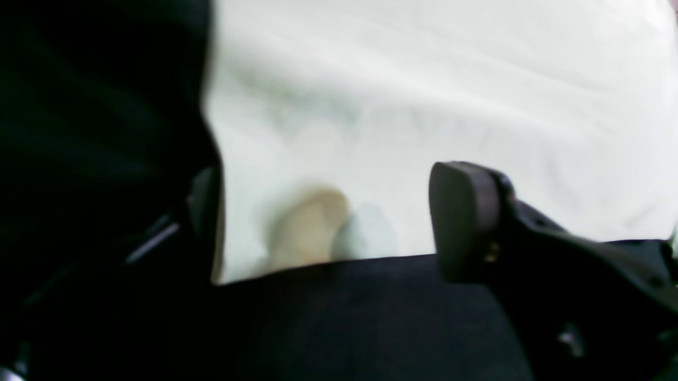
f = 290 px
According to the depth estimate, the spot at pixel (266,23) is 12.0 cm from the camera.
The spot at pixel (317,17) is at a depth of 13.0 cm.
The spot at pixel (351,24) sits 13.6 cm from the camera.
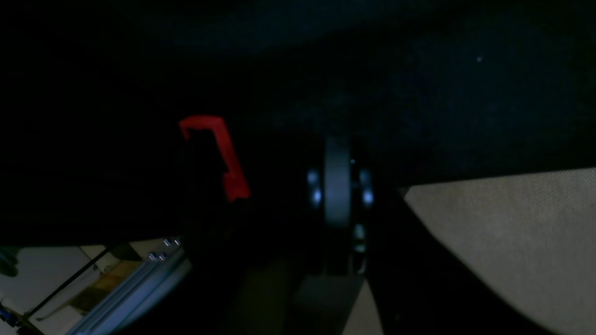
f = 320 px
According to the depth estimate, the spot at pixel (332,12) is 12.0 cm from the camera.
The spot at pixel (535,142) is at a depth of 10.8 cm.
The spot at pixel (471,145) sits 12.1 cm from the camera.
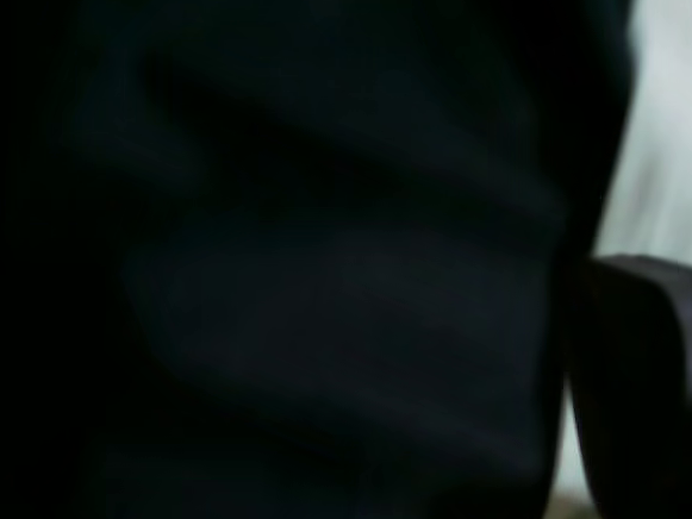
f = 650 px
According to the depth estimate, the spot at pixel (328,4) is 24.9 cm from the camera.
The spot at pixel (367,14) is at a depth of 24.9 cm.
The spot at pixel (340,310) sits 23.3 cm from the camera.
